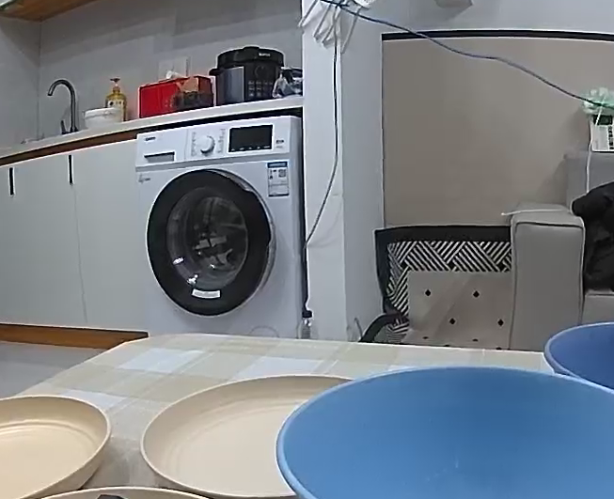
In camera coordinates, the spot at pixel (460,23) has a depth of 205 cm.
Checking the spot at pixel (443,402) against the spot at pixel (394,263), the one with less depth is the spot at pixel (443,402).
The distance from the camera to the spot at pixel (3,76) is 263 cm.
Measured point to point, the spot at pixel (394,263) and the spot at pixel (485,249) are 35 cm apart.
The segment joining the spot at pixel (3,76) and the spot at pixel (479,54) has a length of 230 cm.
The straight-line distance between the spot at pixel (443,402) and the spot at pixel (450,154) is 193 cm.
